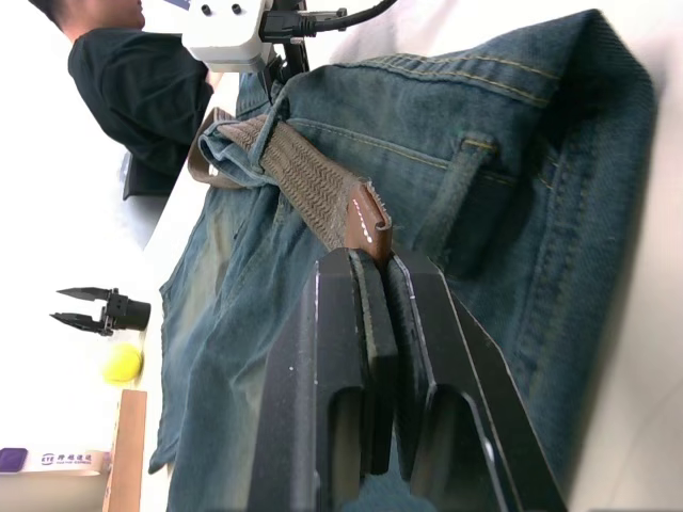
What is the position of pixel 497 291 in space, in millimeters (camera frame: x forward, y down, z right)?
(147, 13, 56)

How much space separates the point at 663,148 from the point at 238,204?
37.8 centimetres

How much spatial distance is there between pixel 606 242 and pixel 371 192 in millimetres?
79

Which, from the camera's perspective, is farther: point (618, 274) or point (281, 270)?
point (281, 270)

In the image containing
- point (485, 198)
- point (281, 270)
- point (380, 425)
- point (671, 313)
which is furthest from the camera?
point (281, 270)

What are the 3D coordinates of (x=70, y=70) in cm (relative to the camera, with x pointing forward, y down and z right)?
(91.1, -40.1, -58.3)

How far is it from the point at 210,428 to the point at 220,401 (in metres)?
0.023

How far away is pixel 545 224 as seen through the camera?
13.8cm

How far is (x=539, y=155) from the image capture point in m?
0.145

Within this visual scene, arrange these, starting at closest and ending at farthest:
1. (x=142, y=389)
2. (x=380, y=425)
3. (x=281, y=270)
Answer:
(x=380, y=425)
(x=281, y=270)
(x=142, y=389)

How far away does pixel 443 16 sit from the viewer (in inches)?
9.01

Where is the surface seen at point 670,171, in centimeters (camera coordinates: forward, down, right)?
(11.7, -2.4, 9.5)

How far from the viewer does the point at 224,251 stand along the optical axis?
0.442 meters

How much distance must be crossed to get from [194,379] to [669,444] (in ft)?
1.064

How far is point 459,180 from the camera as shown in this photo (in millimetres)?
149

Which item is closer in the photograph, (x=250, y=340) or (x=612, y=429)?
(x=612, y=429)

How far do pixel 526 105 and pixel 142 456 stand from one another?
0.586 m

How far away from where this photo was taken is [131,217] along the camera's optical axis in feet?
3.087

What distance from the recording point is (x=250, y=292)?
0.333 meters

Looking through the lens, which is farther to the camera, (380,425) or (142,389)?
(142,389)

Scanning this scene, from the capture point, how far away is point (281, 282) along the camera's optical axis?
301 mm

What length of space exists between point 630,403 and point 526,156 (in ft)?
0.277

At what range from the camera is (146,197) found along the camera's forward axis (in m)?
0.995
